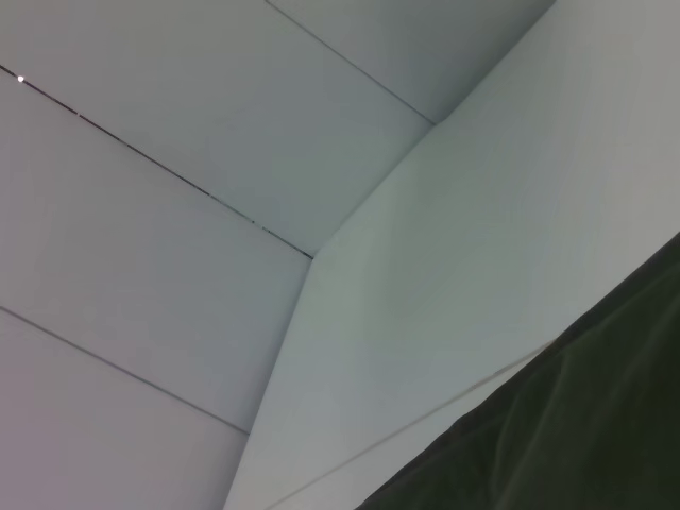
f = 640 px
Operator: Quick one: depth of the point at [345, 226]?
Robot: 1.19 m
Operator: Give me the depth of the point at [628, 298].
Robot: 0.40 m
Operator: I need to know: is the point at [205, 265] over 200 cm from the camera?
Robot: No
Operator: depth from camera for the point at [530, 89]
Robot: 0.77 m
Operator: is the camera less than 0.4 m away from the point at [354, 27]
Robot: No
